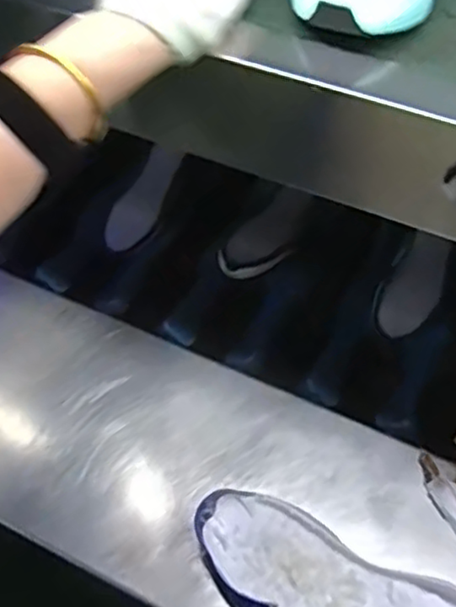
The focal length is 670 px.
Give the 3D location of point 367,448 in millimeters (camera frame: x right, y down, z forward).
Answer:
(140, 143, 672)

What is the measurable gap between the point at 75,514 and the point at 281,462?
0.201 m

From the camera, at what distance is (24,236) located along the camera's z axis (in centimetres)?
88.9

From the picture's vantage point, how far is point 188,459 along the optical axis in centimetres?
68.9

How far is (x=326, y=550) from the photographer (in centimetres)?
61.0

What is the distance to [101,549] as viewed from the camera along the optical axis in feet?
2.137

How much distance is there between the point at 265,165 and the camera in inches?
34.59

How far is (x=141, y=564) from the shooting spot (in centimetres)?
64.4

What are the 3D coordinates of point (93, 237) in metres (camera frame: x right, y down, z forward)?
(-0.176, -0.088, 0.891)

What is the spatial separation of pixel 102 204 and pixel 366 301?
14.60 inches

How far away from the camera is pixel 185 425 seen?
27.77 inches

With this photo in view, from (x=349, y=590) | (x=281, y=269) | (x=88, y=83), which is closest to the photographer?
(x=88, y=83)

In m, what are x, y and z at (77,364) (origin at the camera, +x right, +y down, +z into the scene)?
(-0.163, 0.065, 0.758)

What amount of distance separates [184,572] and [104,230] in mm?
444

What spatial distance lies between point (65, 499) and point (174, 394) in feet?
0.468

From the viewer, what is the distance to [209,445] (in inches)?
27.27

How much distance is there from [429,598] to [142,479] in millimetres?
285

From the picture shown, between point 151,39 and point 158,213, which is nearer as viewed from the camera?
point 151,39

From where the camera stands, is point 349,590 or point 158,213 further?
point 158,213

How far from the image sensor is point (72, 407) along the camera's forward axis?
732 millimetres

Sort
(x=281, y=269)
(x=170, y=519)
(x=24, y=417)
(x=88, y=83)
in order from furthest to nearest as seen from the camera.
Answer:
1. (x=281, y=269)
2. (x=24, y=417)
3. (x=170, y=519)
4. (x=88, y=83)

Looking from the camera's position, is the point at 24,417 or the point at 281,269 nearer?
the point at 24,417

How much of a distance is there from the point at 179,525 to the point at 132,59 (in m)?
0.452
